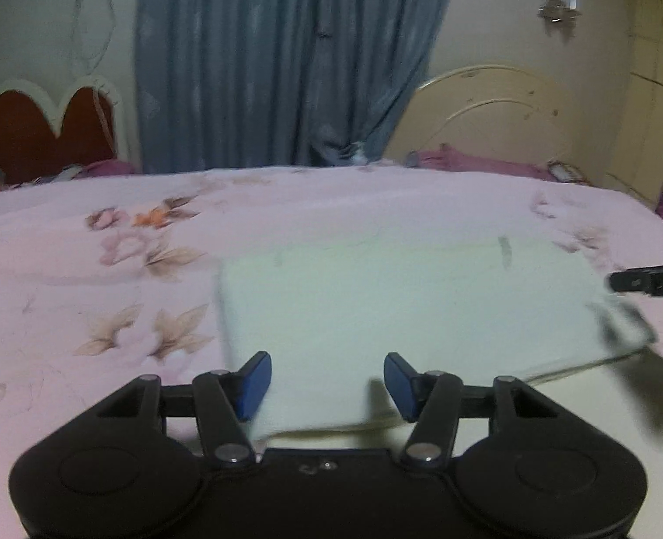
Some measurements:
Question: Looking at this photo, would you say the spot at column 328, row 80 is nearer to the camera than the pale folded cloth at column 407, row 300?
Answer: no

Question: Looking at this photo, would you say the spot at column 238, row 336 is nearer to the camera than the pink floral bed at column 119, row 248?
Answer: yes

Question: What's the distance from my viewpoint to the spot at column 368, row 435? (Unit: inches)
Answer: I'd estimate 5.8in.

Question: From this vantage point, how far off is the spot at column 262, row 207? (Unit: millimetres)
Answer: The camera is 330mm from the spot at column 262, row 207.

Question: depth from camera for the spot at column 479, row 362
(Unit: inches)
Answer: That's 7.2in.

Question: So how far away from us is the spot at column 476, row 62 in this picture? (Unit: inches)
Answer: Close to 52.6in.

